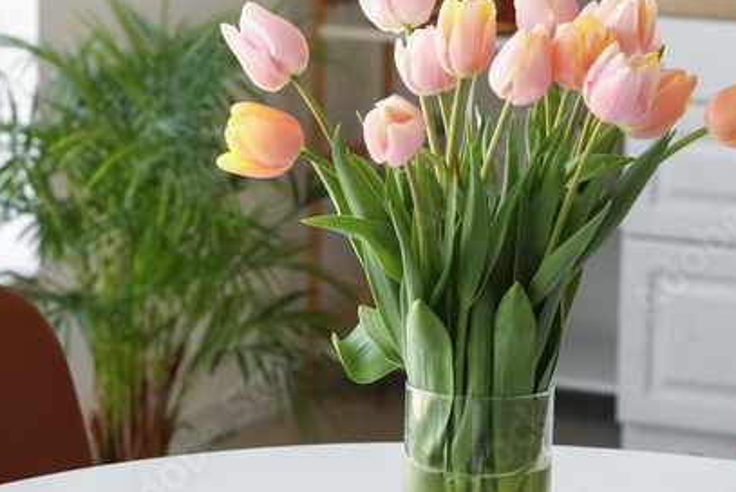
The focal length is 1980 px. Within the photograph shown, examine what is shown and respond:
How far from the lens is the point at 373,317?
54.5 inches

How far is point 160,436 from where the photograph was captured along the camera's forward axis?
2971 millimetres

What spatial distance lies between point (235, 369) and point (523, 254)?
2.54 meters

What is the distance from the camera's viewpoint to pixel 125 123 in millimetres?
2778

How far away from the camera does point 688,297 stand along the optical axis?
3480 millimetres

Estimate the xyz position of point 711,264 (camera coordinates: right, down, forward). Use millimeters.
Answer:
(595, 32, 3452)

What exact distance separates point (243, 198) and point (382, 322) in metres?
2.48

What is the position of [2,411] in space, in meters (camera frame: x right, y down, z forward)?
(-0.34, 0.15, 1.84)

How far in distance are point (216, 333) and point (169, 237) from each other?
0.21 m

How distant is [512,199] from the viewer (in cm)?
129

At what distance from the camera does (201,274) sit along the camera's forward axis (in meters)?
2.79

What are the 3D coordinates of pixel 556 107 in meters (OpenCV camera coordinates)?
(0.13, -0.09, 1.35)

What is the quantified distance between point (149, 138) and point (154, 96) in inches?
3.6

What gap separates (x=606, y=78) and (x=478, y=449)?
0.27m

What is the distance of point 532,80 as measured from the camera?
1219 millimetres

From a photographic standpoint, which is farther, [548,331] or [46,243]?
[46,243]

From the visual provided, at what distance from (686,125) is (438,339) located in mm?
2193

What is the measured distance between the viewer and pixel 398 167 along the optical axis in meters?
1.28

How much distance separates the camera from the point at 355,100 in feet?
13.7

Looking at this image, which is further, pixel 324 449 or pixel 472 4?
pixel 324 449

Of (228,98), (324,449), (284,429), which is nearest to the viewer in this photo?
(324,449)

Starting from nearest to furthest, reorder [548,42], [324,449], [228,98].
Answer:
[548,42], [324,449], [228,98]

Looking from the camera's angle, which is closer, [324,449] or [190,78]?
[324,449]
